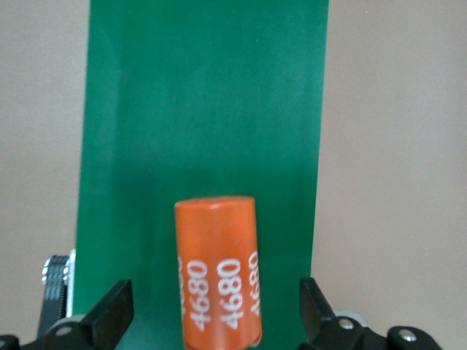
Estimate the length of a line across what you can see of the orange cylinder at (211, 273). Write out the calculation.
Real span ≈ 4.1 cm
Edge pixels: (179, 276), (258, 271)
Span in the image = √((258 - 179)² + (276 - 271)²) = 79 px
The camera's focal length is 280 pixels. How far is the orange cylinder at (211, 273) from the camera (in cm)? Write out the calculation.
Distance from the camera = focal length × real span / span in the image = 280 × 4.1 / 79 = 14.5 cm
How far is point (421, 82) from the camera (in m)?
0.295
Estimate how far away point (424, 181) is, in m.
0.297
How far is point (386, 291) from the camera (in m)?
0.290
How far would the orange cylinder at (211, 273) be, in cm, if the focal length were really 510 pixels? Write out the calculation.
Distance from the camera = focal length × real span / span in the image = 510 × 4.1 / 79 = 26.5 cm
